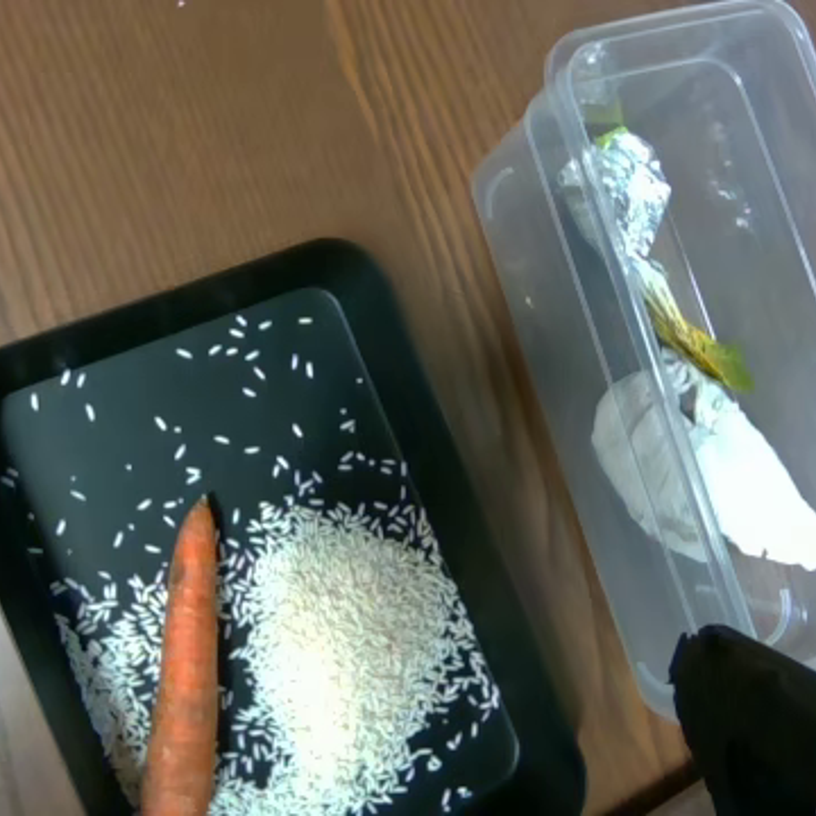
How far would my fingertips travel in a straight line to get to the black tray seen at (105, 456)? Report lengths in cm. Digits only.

23.2

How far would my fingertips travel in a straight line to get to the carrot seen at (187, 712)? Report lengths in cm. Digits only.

21.6

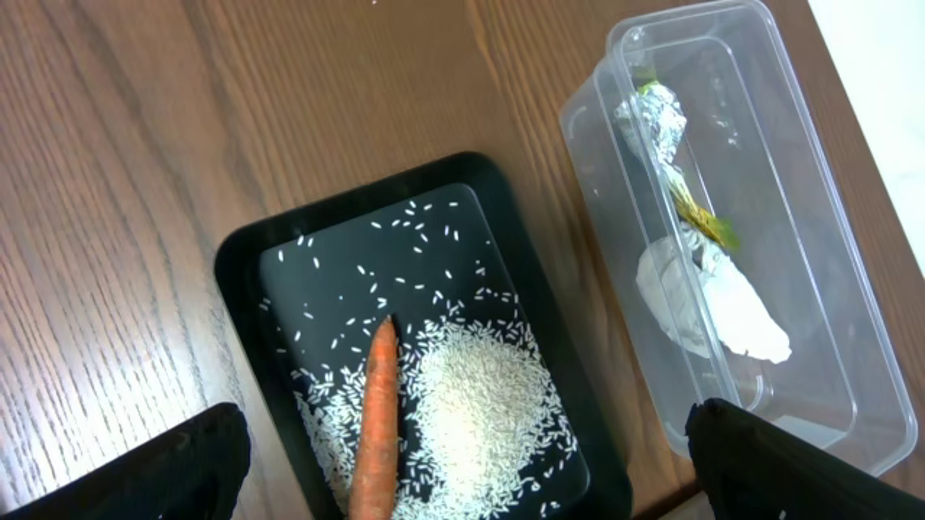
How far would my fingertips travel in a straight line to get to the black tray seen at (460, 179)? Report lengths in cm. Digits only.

25.6

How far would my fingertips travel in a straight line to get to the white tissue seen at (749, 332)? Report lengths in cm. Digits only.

32.6

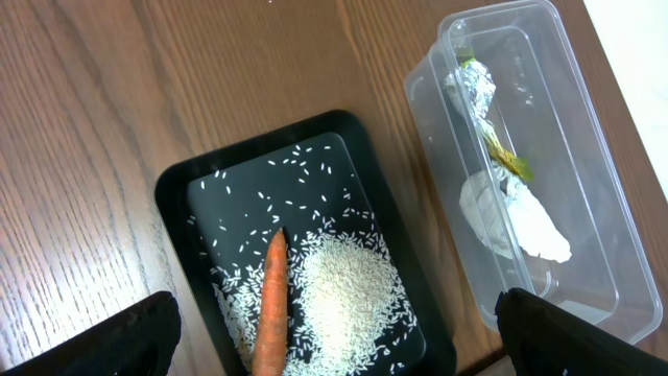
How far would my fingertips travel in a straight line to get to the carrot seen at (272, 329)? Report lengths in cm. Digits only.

21.6

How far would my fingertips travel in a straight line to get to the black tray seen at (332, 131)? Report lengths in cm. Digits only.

25.7

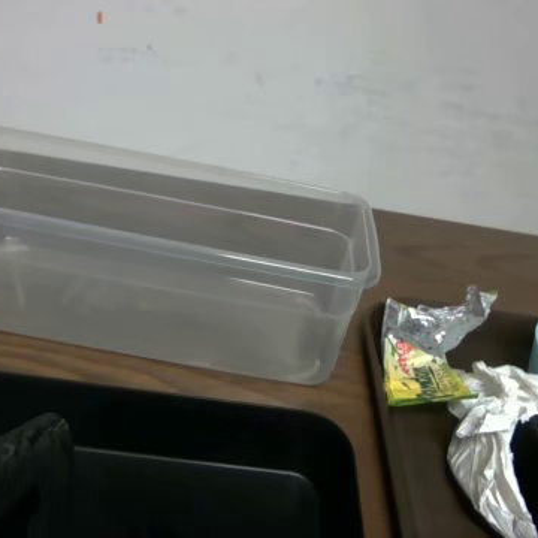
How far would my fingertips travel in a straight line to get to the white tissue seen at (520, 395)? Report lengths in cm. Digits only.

26.3

